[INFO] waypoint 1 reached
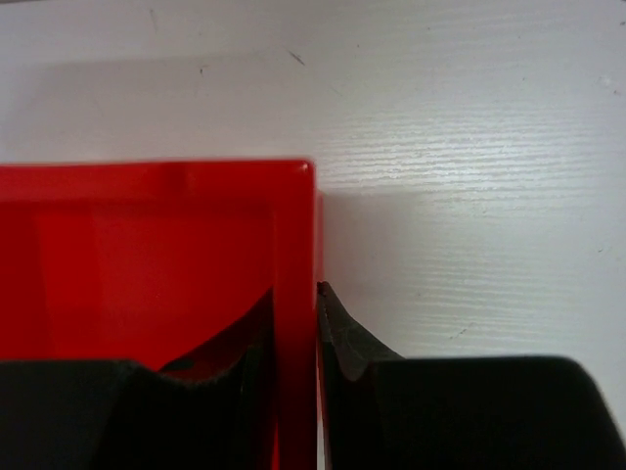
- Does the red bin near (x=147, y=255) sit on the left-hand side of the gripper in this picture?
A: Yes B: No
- A
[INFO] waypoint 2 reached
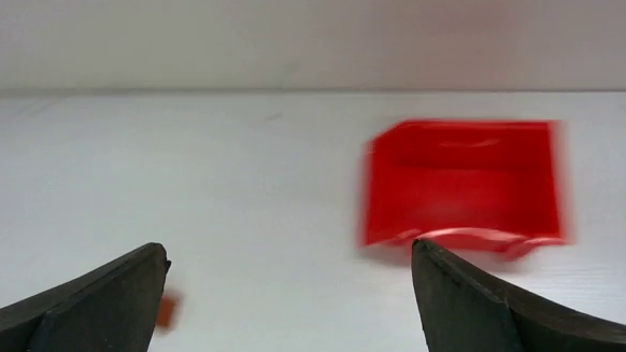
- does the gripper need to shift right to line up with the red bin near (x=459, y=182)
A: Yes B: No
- A
